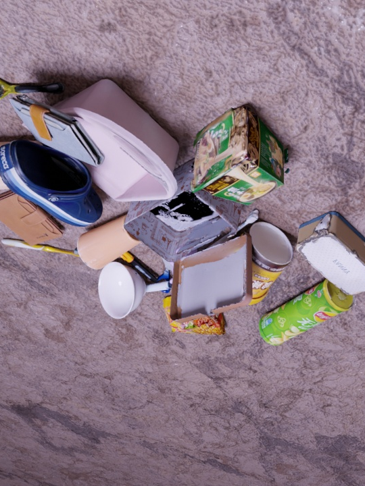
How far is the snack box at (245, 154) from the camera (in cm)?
93.8
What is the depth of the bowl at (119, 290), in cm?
129.9
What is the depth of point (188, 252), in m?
1.196
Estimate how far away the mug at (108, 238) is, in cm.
118.6
